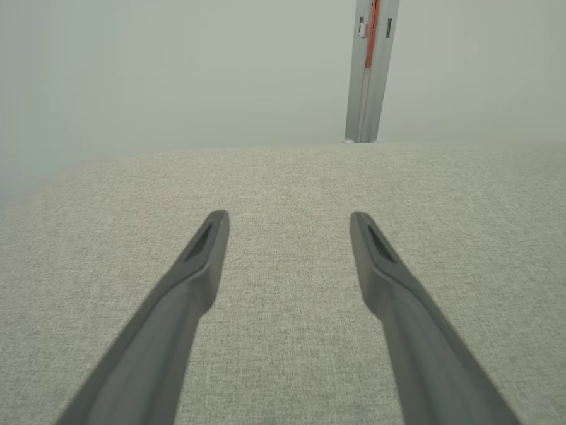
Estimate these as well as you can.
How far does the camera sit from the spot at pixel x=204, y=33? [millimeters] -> 615mm
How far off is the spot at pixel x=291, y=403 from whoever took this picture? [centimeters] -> 16.8cm
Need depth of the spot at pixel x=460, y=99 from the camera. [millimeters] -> 686mm
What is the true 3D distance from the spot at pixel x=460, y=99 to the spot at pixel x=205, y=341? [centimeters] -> 74.6cm
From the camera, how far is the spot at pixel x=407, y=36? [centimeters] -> 61.4cm
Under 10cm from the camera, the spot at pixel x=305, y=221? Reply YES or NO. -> NO
